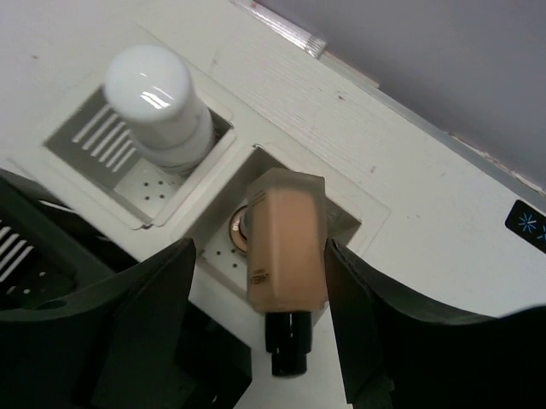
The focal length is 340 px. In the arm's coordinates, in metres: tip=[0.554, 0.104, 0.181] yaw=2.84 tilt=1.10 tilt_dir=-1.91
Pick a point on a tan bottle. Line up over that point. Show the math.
Tan bottle: at (286, 247)
Spot straight below the gripper: (257, 249)
Error right in the picture ≈ 0.013 m
Error up in the picture ≈ 0.001 m
Picture right, in the arm's axes = (cos(yaw), sin(yaw)) = (cos(2.84), sin(2.84)) = (-0.955, 0.297)
Picture up, in the arm's axes = (-sin(yaw), cos(yaw)) = (-0.297, -0.955)
Move = error right × picture right + error up × picture up = 0.013 × (-0.955, 0.297) + 0.001 × (-0.297, -0.955) = (-0.013, 0.003) m
Goal = tip + move = (0.554, 0.104) + (-0.013, 0.003) = (0.541, 0.107) m
Distance to move = √((-0.013)² + 0.003²) = 0.013 m
Lined up before moving (within 0.02 m)? 0.013 < 0.02, so yes
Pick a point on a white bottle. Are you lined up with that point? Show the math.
White bottle: at (163, 102)
Spot straight below the gripper: (257, 249)
Error right in the picture ≈ -0.041 m
Error up in the picture ≈ 0.054 m
Picture right, in the arm's axes = (cos(yaw), sin(yaw)) = (cos(2.84), sin(2.84)) = (-0.955, 0.297)
Picture up, in the arm's axes = (-sin(yaw), cos(yaw)) = (-0.297, -0.955)
Move = error right × picture right + error up × picture up = -0.041 × (-0.955, 0.297) + 0.054 × (-0.297, -0.955) = (0.023, -0.064) m
Goal = tip + move = (0.554, 0.104) + (0.023, -0.064) = (0.577, 0.040) m
Distance to move = √(0.023² + (-0.064)²) = 0.068 m
Lined up (within 0.02 m)? 0.068 ≥ 0.02, so no
